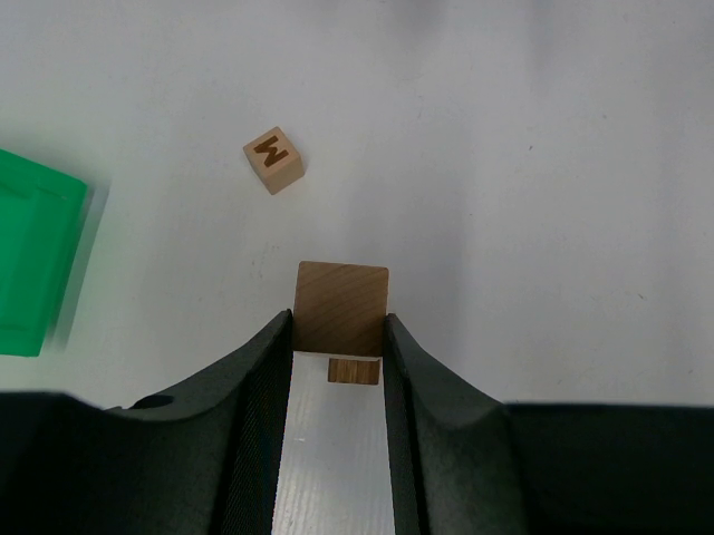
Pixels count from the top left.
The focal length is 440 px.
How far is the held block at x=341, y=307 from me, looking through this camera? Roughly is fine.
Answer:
14 cm
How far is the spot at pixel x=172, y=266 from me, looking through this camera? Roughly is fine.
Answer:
31 cm
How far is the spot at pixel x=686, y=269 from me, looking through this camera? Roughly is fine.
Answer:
32 cm
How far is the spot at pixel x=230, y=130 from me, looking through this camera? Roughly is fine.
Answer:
34 cm
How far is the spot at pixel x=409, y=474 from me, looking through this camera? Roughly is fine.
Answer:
7 cm
